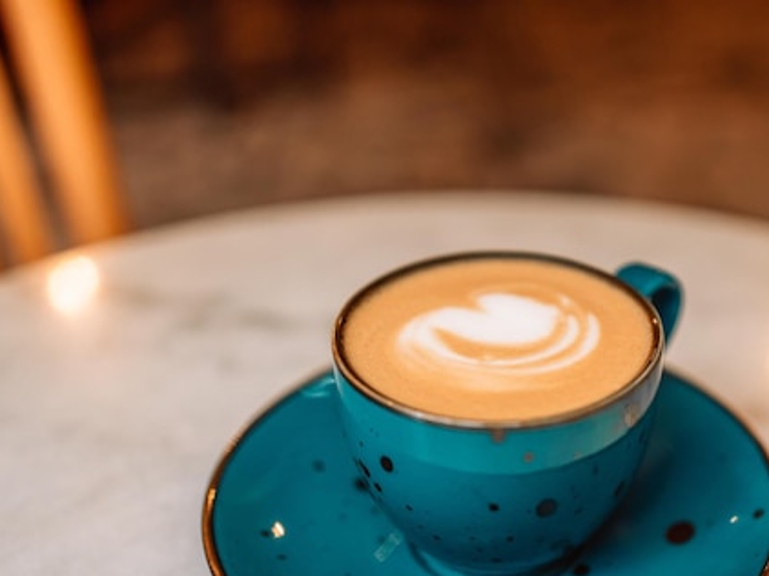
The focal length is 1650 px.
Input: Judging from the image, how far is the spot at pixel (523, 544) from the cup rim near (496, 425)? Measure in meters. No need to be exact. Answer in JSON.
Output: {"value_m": 0.04}
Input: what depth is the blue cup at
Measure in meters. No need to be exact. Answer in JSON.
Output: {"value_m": 0.41}
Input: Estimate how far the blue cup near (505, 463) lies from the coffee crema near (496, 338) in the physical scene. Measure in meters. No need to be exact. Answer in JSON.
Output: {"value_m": 0.05}
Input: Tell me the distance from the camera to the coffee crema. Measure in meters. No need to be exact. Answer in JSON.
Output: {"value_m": 0.45}
